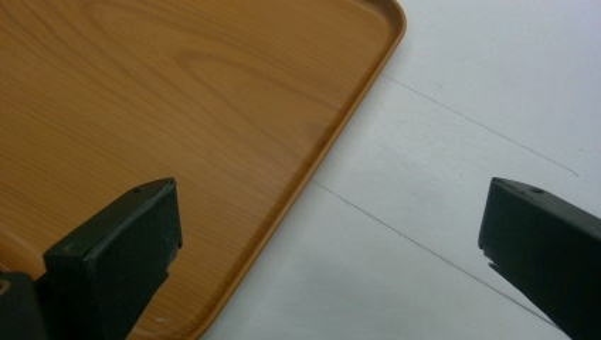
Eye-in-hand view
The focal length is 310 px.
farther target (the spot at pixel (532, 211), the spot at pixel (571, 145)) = spot at pixel (571, 145)
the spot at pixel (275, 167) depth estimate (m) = 0.177
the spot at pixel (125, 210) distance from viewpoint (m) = 0.071
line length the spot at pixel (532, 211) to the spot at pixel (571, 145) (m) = 0.176
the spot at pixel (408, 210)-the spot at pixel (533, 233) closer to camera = spot at pixel (533, 233)
